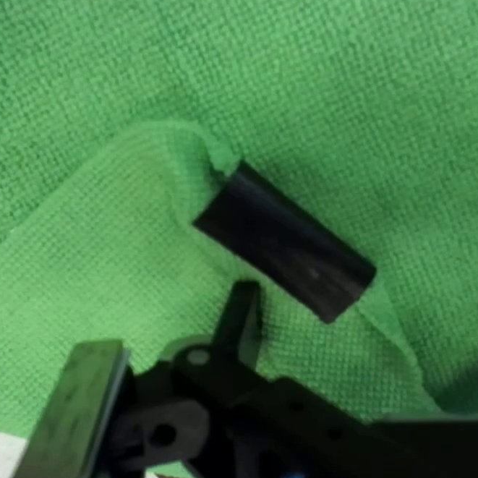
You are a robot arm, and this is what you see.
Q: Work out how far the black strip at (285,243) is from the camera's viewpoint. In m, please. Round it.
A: 0.14 m
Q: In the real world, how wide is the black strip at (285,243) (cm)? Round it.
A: 2 cm
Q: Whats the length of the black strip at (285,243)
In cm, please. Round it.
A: 5 cm
